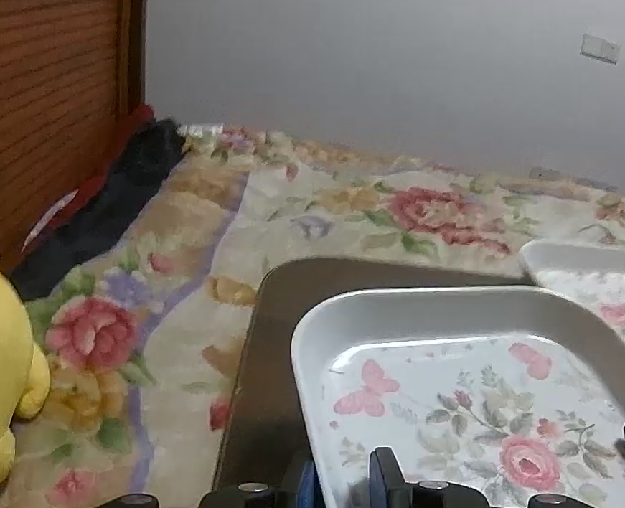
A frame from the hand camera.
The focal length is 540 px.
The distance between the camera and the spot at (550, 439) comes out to 178 millimetres.
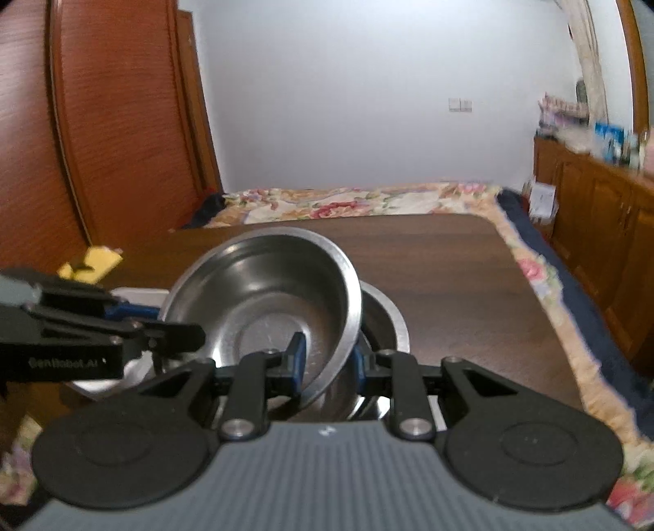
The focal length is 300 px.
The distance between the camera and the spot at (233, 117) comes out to 2041 millimetres.
